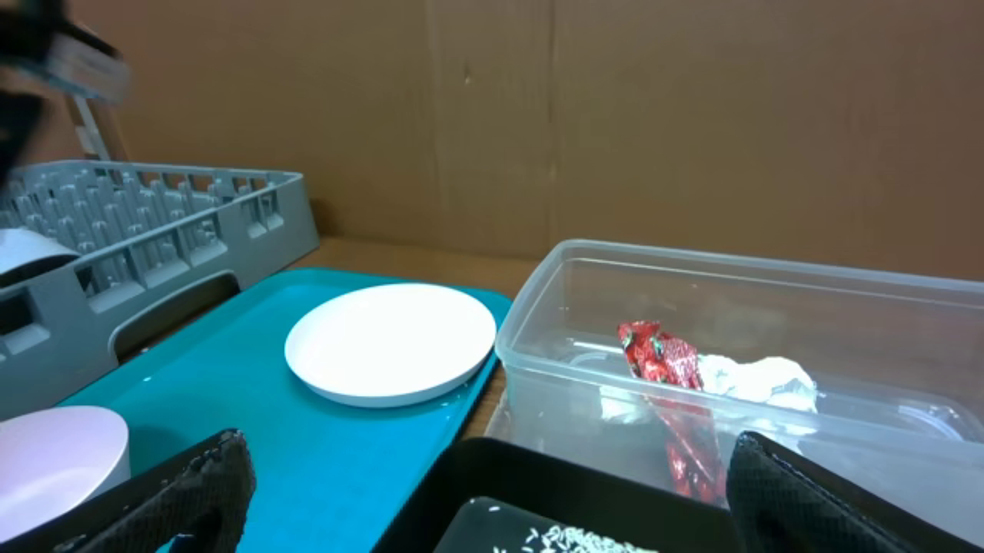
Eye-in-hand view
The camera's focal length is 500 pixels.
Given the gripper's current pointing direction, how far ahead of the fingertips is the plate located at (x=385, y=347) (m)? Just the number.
0.314
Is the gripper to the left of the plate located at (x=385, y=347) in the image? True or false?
False
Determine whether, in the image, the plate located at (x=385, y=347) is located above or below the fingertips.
Above
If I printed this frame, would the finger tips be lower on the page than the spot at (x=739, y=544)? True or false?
False
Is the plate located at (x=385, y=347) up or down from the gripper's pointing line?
down
